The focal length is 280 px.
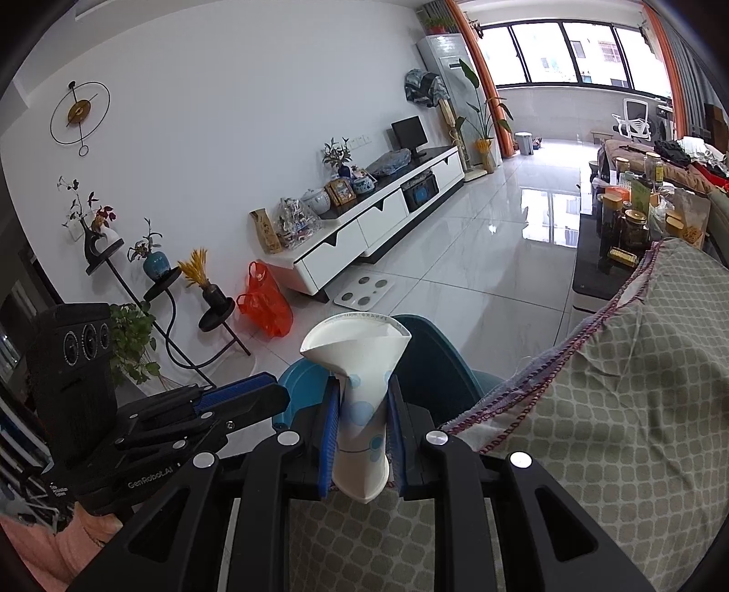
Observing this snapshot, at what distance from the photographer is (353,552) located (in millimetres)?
100

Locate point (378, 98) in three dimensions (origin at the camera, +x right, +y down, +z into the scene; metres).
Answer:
(0.157, -1.809, 1.832)

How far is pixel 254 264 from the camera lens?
1456 millimetres

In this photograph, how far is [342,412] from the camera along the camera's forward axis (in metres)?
0.103

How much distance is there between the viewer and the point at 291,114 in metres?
1.406

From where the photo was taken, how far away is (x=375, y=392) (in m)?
0.102

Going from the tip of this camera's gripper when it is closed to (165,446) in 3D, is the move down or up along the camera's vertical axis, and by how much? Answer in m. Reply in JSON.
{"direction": "down", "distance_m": 0.021}

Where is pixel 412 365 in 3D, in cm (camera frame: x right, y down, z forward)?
(6.2, 6.1, 32.6)

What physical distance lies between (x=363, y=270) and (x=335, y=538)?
64.90 inches

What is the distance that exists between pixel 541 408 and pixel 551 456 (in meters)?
0.027

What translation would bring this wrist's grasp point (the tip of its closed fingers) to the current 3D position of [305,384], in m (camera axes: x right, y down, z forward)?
(-0.066, 0.046, 0.188)

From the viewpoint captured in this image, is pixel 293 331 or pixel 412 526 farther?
pixel 293 331

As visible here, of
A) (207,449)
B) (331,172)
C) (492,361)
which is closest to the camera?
(207,449)

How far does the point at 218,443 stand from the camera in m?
0.106

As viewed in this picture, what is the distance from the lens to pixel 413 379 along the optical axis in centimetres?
33.4

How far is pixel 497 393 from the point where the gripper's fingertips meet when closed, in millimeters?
80

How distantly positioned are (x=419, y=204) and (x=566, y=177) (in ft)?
5.008

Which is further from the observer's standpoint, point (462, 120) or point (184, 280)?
point (462, 120)

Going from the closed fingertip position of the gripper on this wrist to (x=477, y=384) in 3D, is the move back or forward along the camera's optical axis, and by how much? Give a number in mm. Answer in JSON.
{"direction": "forward", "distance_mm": 86}

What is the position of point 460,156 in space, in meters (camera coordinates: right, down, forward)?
(0.991, -1.556, 2.314)

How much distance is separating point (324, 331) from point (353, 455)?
0.173 ft

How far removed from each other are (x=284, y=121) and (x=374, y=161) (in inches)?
31.91

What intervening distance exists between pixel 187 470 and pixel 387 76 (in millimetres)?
2814

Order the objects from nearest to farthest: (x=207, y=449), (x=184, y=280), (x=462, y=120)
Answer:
(x=207, y=449) < (x=184, y=280) < (x=462, y=120)

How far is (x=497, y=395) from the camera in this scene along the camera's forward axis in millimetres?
142

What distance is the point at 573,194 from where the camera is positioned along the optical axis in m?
1.574

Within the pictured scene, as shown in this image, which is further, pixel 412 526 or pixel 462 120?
pixel 462 120
